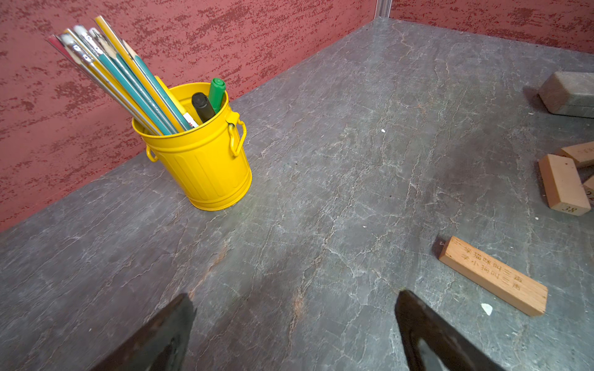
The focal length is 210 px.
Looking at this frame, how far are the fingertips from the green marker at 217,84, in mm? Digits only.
200
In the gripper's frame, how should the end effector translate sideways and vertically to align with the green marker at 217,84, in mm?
left by 78 and up by 77
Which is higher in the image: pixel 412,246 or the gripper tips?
pixel 412,246
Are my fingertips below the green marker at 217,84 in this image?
yes
